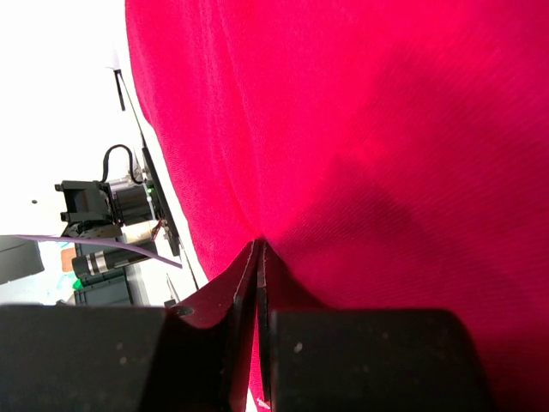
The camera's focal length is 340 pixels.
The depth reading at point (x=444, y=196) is sixty-eight millimetres.
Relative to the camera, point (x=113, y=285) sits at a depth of two thousand four hundred fifty-one millimetres.
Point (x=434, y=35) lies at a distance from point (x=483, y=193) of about thirty-one millimetres.
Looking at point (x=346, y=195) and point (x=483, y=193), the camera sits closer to point (x=483, y=193).
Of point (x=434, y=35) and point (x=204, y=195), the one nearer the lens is point (x=434, y=35).
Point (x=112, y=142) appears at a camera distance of eight hundred twenty-three millimetres.
